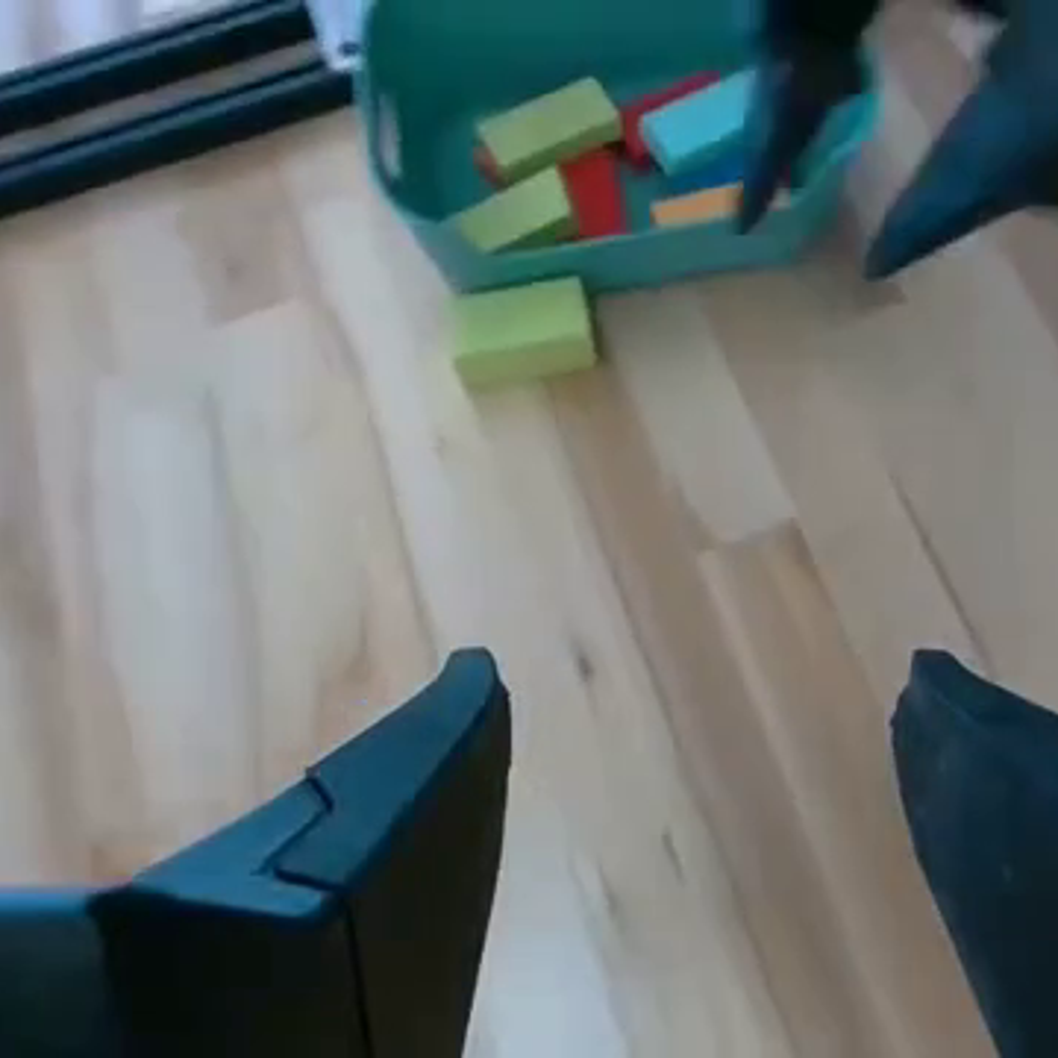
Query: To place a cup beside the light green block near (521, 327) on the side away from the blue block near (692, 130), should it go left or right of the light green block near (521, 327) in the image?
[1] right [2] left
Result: 2
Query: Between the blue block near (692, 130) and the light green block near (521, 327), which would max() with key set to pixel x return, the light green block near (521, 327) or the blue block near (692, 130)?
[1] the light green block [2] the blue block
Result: 2
